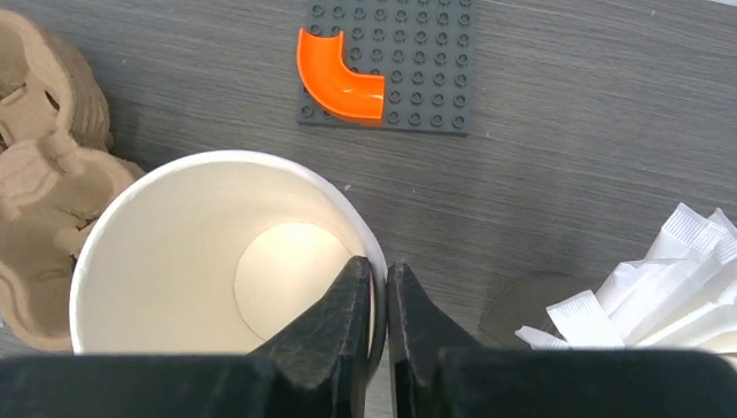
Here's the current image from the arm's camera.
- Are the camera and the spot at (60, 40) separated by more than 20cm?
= yes
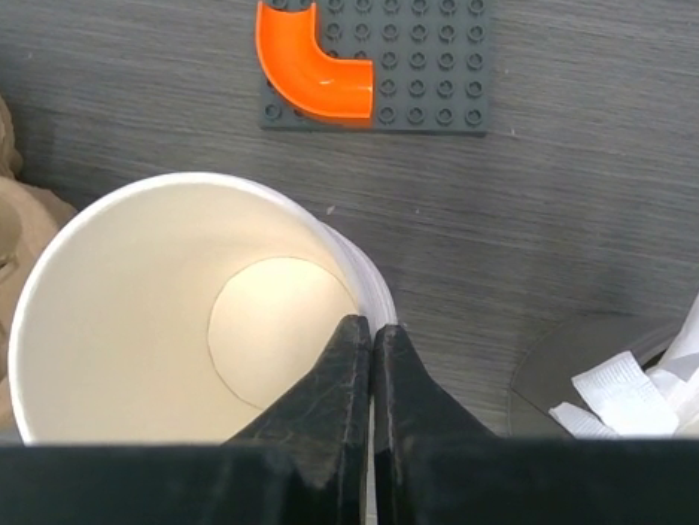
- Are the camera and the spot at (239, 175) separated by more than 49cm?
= no
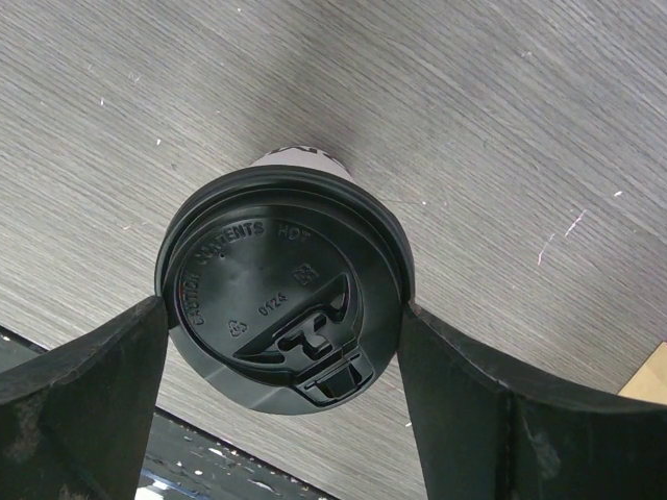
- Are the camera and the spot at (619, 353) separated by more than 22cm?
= yes
